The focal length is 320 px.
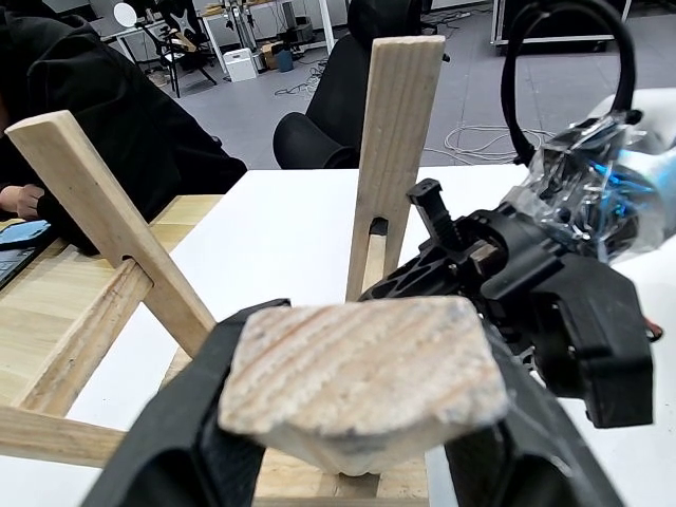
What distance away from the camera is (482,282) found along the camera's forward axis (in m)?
0.13

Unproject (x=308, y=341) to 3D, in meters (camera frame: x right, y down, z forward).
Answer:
(-0.007, 0.013, 0.063)

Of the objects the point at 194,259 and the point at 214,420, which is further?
the point at 194,259

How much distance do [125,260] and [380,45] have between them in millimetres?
155

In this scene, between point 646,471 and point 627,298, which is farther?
point 646,471

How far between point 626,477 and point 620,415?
0.18 m

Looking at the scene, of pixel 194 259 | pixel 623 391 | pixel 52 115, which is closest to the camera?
pixel 623 391

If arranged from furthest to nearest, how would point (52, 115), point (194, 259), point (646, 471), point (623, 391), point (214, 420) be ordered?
point (194, 259) → point (646, 471) → point (52, 115) → point (623, 391) → point (214, 420)

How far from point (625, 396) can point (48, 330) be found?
1.738ft

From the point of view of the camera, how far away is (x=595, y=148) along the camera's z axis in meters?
0.12

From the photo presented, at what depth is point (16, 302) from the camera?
1.431 feet

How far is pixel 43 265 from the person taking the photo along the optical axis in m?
0.49

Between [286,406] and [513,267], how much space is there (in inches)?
3.92

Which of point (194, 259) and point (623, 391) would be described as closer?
point (623, 391)

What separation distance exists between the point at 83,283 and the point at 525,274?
1.741 feet

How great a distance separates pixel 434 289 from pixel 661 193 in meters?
0.09

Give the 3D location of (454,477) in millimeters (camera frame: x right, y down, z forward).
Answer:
(26, 48, 77)

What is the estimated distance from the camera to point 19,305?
429 mm

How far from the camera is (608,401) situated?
0.300ft

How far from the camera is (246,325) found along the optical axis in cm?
7.0

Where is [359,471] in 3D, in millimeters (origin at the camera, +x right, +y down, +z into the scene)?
(3, 49, 80)

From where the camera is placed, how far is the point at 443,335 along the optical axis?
6.2cm

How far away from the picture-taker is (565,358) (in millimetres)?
101
